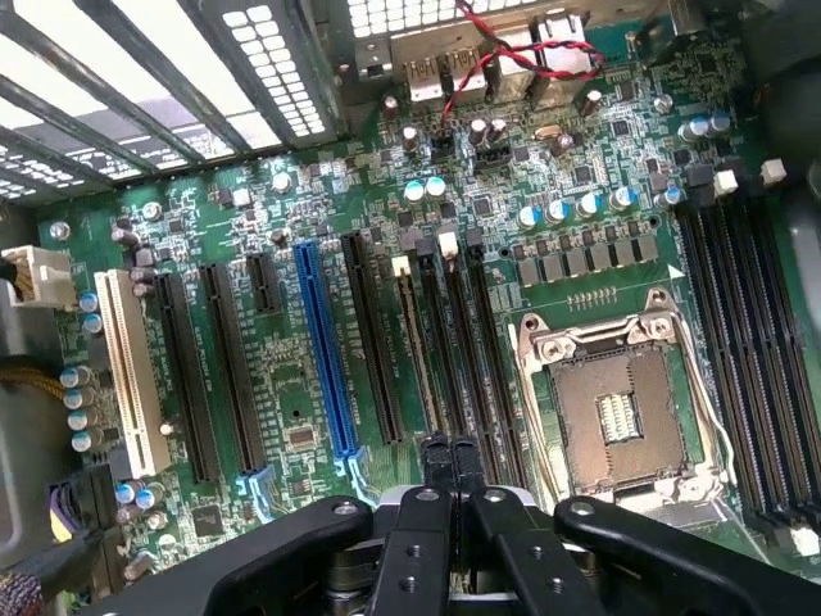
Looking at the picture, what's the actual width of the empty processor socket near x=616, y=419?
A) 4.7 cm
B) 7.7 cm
A
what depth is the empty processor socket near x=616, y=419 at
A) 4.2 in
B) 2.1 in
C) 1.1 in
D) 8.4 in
D
